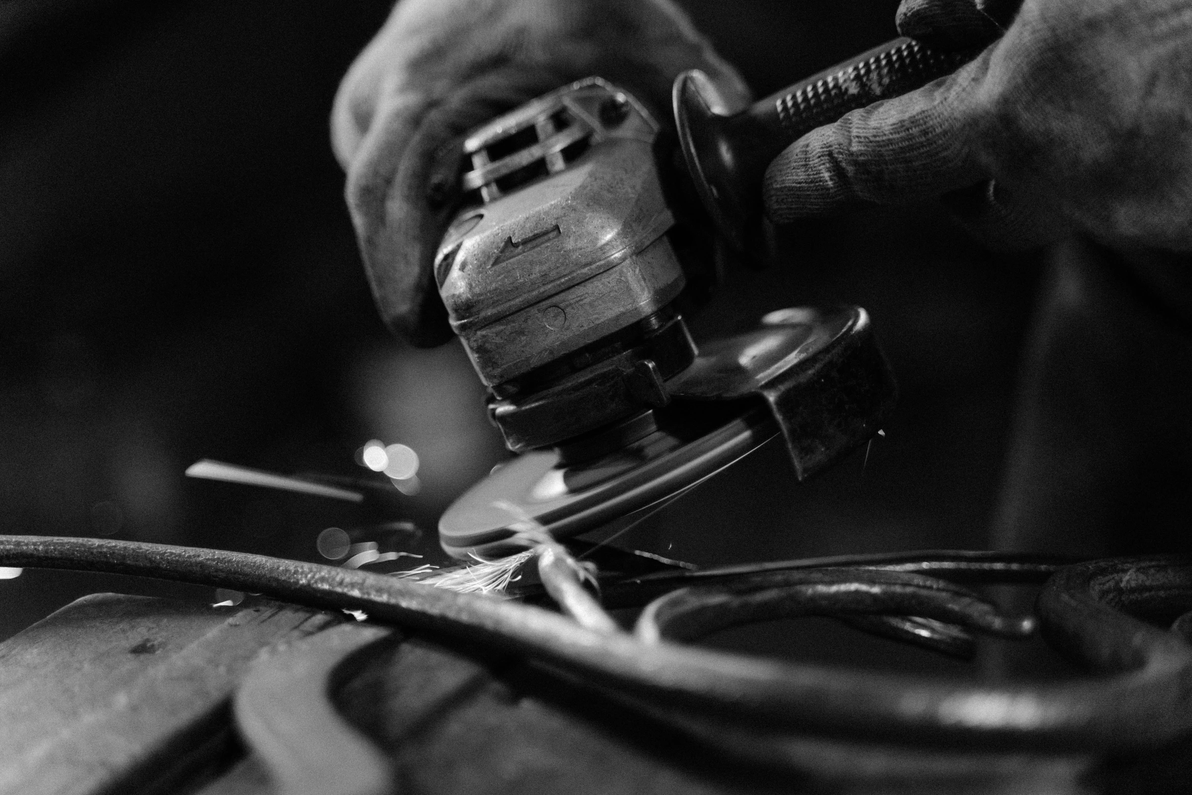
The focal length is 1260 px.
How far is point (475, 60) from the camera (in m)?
0.446
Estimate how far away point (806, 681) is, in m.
0.223
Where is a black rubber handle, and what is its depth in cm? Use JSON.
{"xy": [785, 122], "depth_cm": 35.2}
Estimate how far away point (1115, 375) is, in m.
0.476
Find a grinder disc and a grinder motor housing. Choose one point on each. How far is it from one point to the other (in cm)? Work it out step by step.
Grinder disc: pixel (693, 429), depth ≈ 33.5 cm
Grinder motor housing: pixel (564, 267), depth ≈ 32.9 cm
Difference in the image plane ≈ 5.5 cm
Depth difference = 33.5 − 32.9 = 0.6 cm
Straight-line distance = √(difference in the image plane² + depth difference²) = √(5.5² + 0.6²) = 5.5 cm
